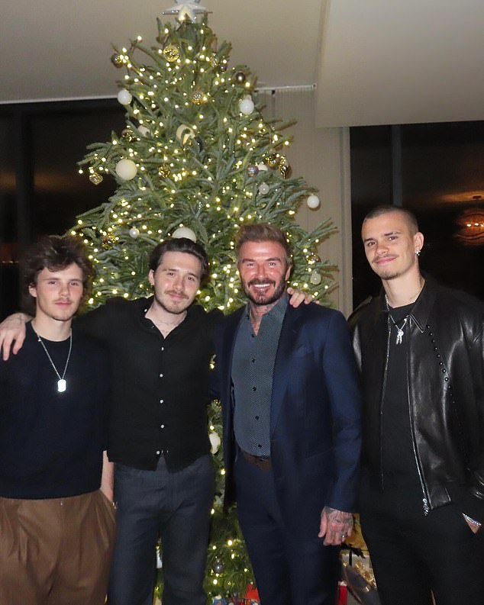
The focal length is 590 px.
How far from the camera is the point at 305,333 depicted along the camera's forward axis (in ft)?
7.25

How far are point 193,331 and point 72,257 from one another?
22.8 inches

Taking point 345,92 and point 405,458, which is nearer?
point 405,458

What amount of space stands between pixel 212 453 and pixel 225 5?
2873 millimetres

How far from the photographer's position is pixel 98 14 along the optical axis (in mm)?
3992

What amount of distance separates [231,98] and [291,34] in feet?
4.87

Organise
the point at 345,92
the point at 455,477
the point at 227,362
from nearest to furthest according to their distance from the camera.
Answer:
the point at 455,477
the point at 227,362
the point at 345,92

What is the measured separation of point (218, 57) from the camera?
10.7 feet

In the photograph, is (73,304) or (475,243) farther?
(475,243)

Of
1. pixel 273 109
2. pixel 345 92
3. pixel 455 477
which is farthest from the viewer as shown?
pixel 273 109

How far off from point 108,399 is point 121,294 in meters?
0.85

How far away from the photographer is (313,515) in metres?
2.16

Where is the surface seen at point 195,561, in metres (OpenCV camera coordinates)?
(-0.19, 1.05, 2.39)

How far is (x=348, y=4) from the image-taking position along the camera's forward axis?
10.6 feet

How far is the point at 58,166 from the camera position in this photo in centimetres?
612

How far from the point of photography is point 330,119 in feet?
17.0

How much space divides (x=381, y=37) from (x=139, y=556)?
10.6 feet

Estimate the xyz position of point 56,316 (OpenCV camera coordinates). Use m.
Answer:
(-0.66, 0.05, 2.10)

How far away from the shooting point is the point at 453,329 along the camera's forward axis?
201 centimetres

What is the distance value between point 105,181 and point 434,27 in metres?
3.60

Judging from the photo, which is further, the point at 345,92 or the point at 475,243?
the point at 475,243

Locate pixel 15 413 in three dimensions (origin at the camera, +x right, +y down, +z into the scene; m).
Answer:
(-0.77, 0.38, 2.01)

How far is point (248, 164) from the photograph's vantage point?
10.1ft
